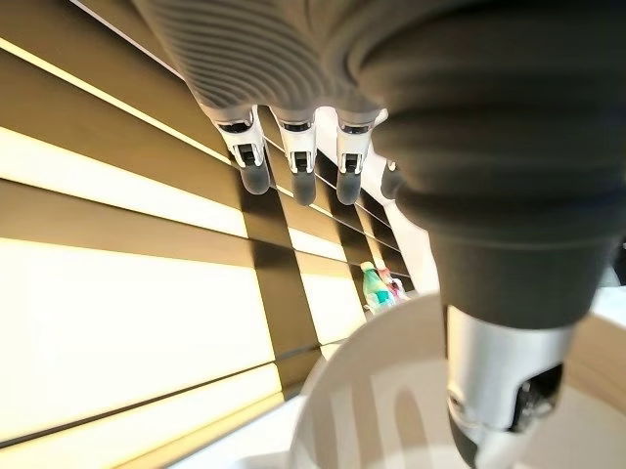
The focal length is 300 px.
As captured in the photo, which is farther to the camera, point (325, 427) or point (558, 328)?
point (325, 427)

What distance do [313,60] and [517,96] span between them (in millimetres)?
45

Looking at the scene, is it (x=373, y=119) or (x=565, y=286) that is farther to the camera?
(x=373, y=119)

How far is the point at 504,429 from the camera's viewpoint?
8.1 centimetres

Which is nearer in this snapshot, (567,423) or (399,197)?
(399,197)

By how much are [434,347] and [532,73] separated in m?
0.19

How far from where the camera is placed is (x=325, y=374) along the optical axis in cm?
19.7

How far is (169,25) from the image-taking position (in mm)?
69

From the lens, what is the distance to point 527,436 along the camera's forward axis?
82 millimetres

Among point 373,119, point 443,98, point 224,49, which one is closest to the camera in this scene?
point 443,98

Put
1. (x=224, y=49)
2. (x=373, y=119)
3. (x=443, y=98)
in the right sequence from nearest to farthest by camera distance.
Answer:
(x=443, y=98)
(x=224, y=49)
(x=373, y=119)

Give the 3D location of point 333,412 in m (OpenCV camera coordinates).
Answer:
(0.008, 0.103, 0.196)

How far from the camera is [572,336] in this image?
0.231 feet

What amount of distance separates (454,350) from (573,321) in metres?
0.03

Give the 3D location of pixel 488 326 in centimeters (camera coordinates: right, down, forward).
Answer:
(3.8, 1.7, 7.0)

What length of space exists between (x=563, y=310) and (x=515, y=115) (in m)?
0.04

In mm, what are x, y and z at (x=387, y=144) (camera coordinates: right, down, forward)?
(14, -22, 63)

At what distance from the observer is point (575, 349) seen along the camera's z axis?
0.17m

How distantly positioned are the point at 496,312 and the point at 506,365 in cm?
1.5

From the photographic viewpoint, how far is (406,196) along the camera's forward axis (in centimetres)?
6.8

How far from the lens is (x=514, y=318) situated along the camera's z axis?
2.59 inches

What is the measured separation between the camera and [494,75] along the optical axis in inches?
1.87

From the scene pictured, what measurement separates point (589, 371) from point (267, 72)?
21.9 cm
